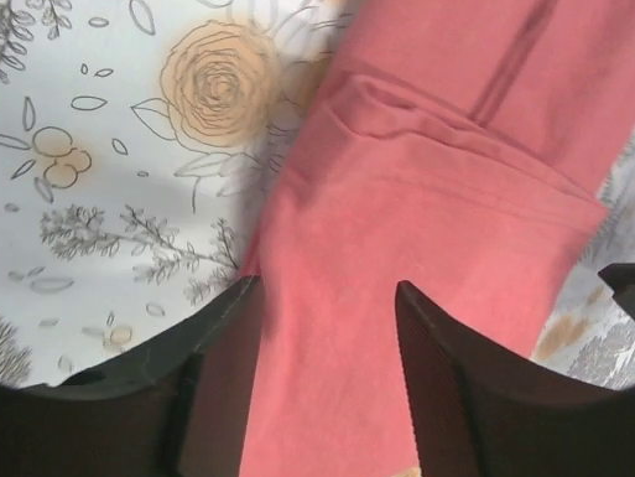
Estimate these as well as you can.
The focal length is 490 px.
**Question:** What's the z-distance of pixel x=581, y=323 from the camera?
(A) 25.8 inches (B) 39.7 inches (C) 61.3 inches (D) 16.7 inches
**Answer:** D

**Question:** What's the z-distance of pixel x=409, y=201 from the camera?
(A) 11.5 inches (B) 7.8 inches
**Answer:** B

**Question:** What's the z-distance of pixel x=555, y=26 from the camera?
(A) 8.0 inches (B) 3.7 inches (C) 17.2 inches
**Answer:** A

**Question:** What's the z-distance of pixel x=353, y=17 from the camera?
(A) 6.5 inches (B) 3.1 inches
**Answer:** A

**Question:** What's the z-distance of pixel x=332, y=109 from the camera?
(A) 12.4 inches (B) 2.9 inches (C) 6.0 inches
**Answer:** C

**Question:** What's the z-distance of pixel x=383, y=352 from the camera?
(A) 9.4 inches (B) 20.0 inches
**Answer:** A

